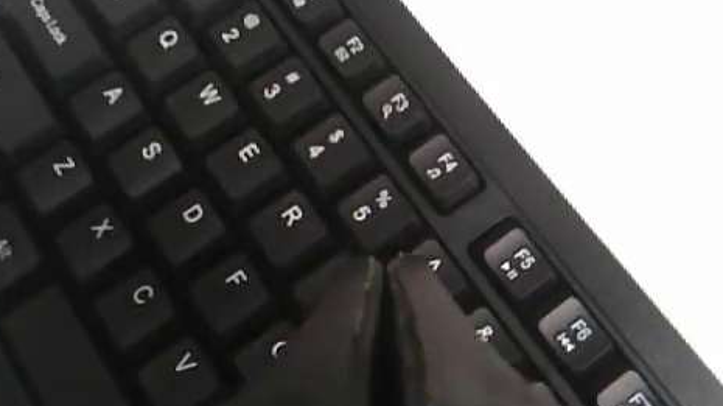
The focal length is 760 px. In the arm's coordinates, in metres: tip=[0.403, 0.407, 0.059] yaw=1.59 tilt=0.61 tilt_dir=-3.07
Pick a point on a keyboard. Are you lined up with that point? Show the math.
Keyboard: at (134, 151)
Where the gripper would land if it went straight down: (384, 346)
Gap right in the picture: about -0.060 m
Gap up in the picture: about 0.044 m
Picture right, in the arm's axes = (cos(yaw), sin(yaw)) = (cos(1.59), sin(1.59)) = (-0.019, 1.000)
Picture up, in the arm's axes = (-sin(yaw), cos(yaw)) = (-1.000, -0.019)
Move = gap right * picture right + gap up * picture up = -0.060 * (-0.019, 1.000) + 0.044 * (-1.000, -0.019) = (-0.043, -0.061) m
Goal = tip + move = (0.403, 0.407) + (-0.043, -0.061) = (0.360, 0.346) m
Length of the move = sqrt((-0.043)^2 + (-0.061)^2) = 0.075 m
Lined up (within 0.02 m)? 0.075 >= 0.02, so no
